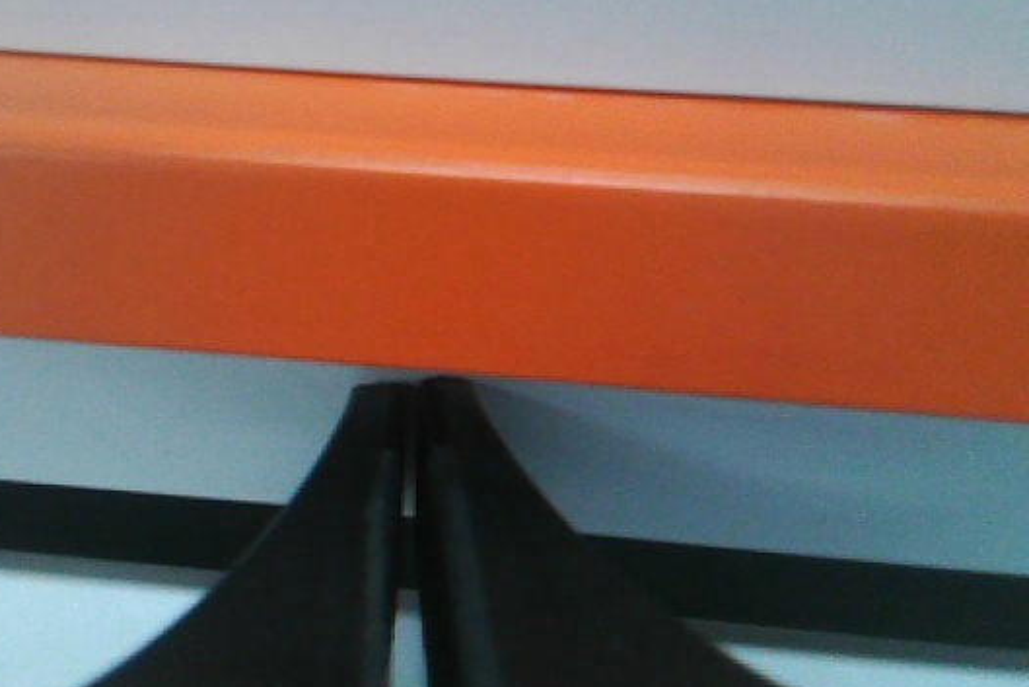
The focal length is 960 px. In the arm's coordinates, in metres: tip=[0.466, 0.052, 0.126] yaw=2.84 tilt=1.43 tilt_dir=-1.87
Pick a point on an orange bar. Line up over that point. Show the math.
Orange bar: at (407, 236)
Spot straight below the gripper: (408, 453)
Error right in the picture ≈ -0.002 m
Error up in the picture ≈ -0.015 m (measured in the arm's xy plane; from this camera angle, the point appears above the landing spot)
Picture right, in the arm's axes = (cos(yaw), sin(yaw)) = (cos(2.84), sin(2.84)) = (-0.955, 0.297)
Picture up, in the arm's axes = (-sin(yaw), cos(yaw)) = (-0.297, -0.955)
Move = error right × picture right + error up × picture up = -0.002 × (-0.955, 0.297) + (-0.015) × (-0.297, -0.955) = (0.006, 0.014) m
Goal = tip + move = (0.466, 0.052) + (0.006, 0.014) = (0.472, 0.066) m
Distance to move = √(0.006² + 0.014²) = 0.015 m
Lined up before moving (within 0.02 m)? 0.015 < 0.02, so yes
